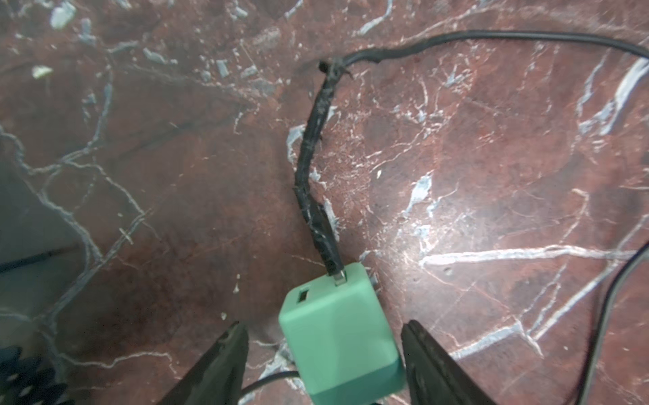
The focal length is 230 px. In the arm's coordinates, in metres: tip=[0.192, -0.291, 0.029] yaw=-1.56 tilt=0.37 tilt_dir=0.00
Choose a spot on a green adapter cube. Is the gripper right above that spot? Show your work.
Green adapter cube: pixel (339, 332)
Going straight down, the gripper lands at: (324, 329)
Gap right in the picture ≈ 0.006 m
Gap up in the picture ≈ 0.002 m
Picture right, in the arm's axes = (cos(yaw), sin(yaw)) = (cos(-1.56), sin(-1.56)) = (0.011, -1.000)
Picture up, in the arm's axes = (-sin(yaw), cos(yaw)) = (1.000, 0.011)
Move = gap right × picture right + gap up × picture up = 0.006 × (0.011, -1.000) + 0.002 × (1.000, 0.011) = (0.002, -0.006) m
Goal = tip + move = (0.192, -0.291) + (0.002, -0.006) = (0.194, -0.297) m
Length of the move = √(0.002² + (-0.006)²) = 0.006 m
Lined up (within 0.02 m)? 0.006 < 0.02, so yes
